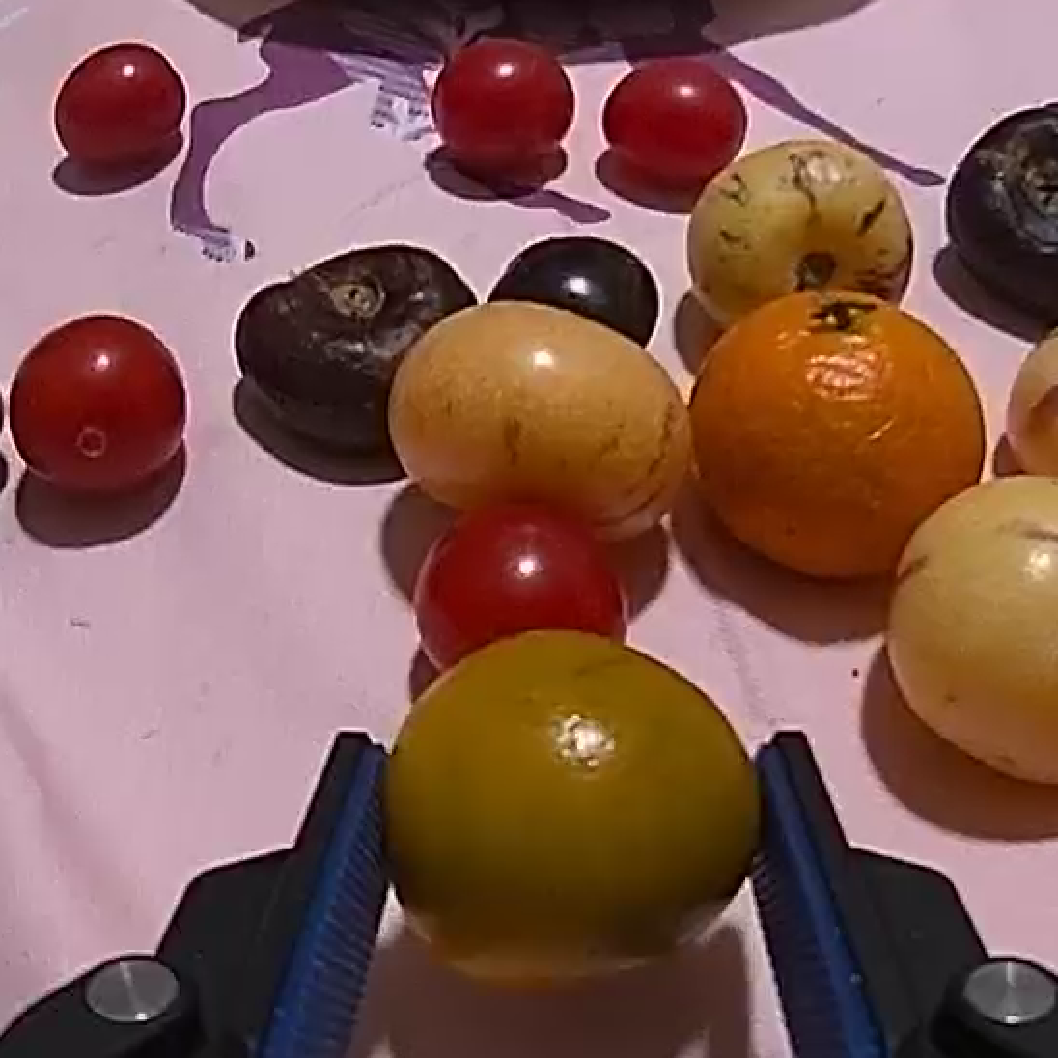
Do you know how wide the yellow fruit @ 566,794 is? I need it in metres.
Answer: 0.036m, roughly.
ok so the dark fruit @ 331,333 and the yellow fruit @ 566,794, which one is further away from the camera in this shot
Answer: The dark fruit is further away.
